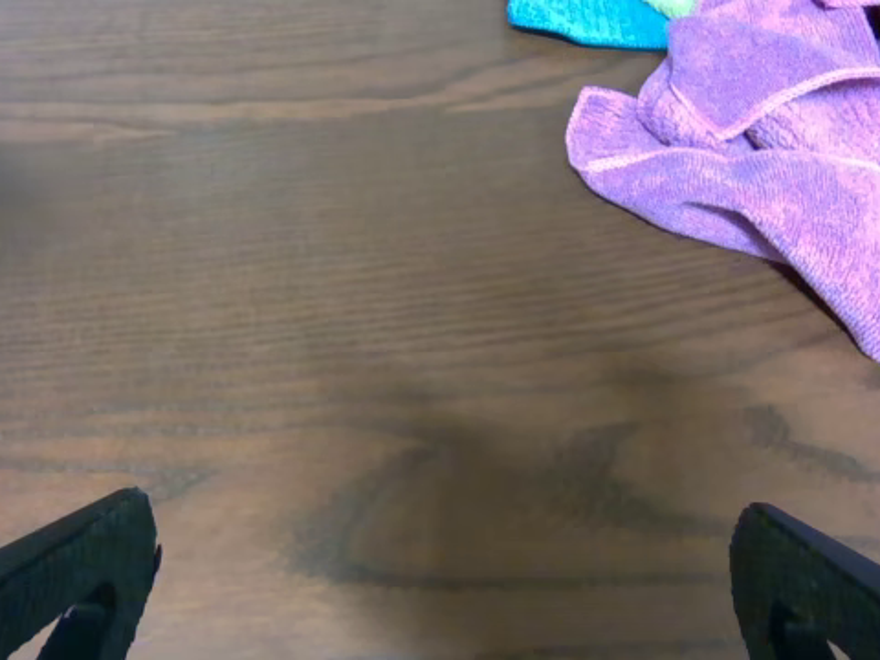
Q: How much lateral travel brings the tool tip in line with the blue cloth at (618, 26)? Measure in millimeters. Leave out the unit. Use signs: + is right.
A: 102
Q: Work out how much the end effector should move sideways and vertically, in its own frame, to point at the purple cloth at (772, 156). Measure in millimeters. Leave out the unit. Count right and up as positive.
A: (134, 35)
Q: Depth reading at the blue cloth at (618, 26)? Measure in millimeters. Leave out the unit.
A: 345
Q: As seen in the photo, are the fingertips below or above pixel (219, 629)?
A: above
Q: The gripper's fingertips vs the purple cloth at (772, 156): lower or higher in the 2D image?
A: lower
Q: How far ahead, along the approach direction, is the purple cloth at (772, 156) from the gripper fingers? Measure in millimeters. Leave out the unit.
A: 176
